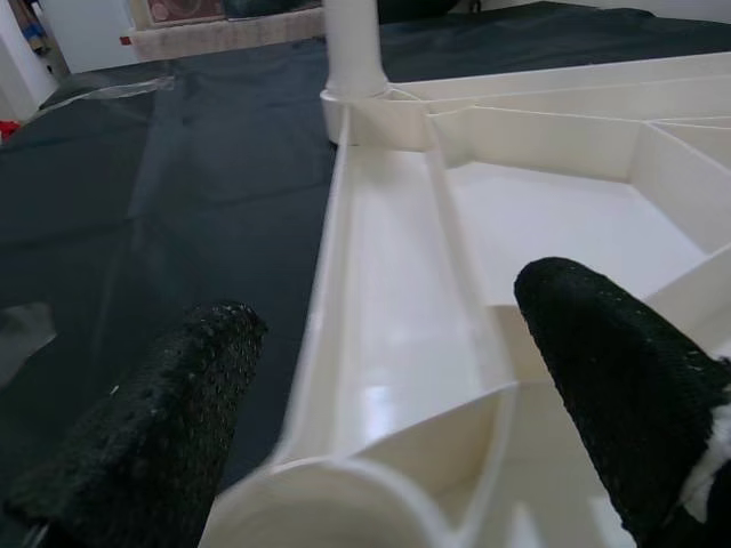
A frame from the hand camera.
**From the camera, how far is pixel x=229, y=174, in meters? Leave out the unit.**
0.360

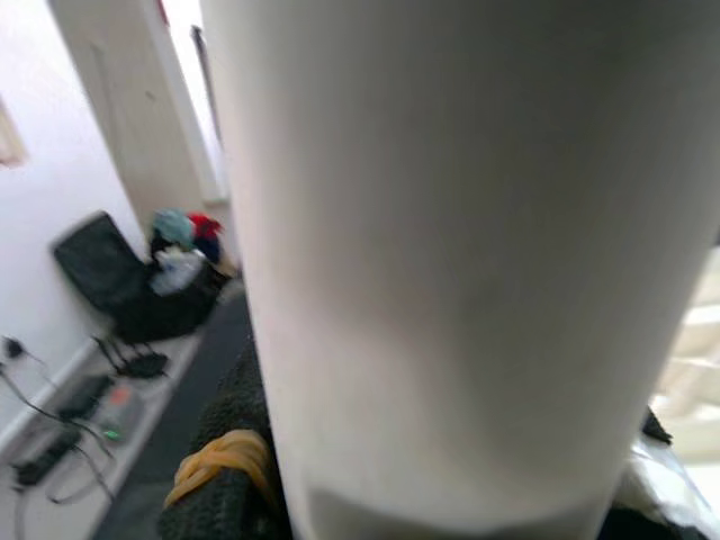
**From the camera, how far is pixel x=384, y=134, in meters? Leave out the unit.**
0.050

